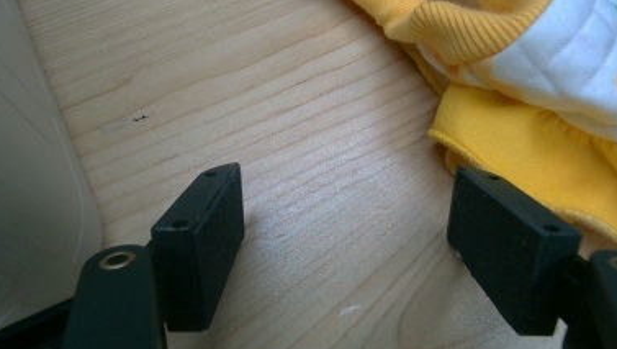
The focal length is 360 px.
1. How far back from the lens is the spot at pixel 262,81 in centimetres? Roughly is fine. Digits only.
14
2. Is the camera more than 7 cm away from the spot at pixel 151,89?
Yes.
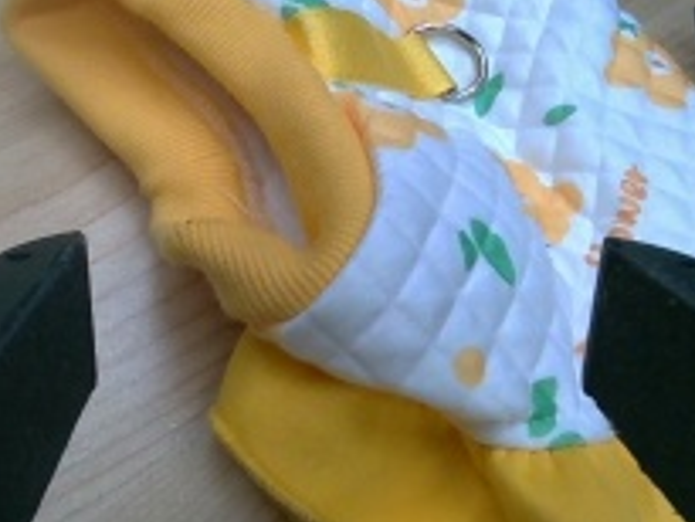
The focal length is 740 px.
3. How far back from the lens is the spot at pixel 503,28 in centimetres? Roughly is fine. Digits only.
21
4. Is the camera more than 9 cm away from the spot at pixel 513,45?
Yes.
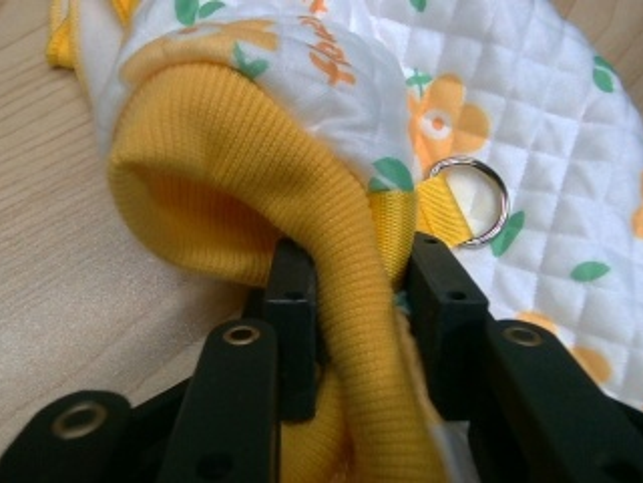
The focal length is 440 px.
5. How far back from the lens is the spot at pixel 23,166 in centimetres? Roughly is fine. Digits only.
11
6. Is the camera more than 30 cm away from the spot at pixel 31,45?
No.
